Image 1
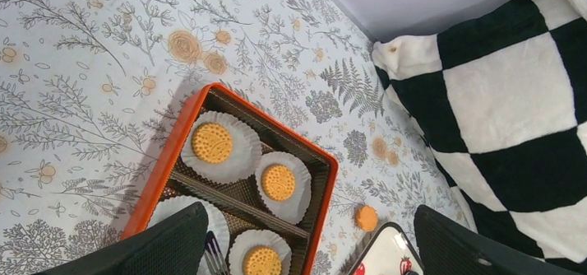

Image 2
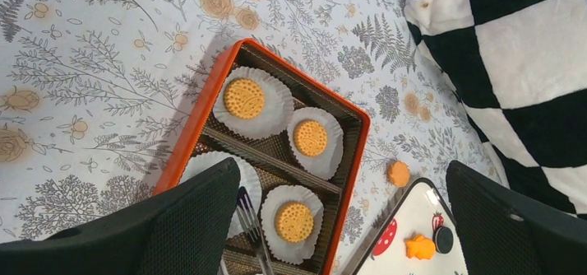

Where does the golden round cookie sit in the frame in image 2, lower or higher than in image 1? higher
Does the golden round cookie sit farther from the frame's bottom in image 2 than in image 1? yes
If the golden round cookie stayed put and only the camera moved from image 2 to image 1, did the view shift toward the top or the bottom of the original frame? the top
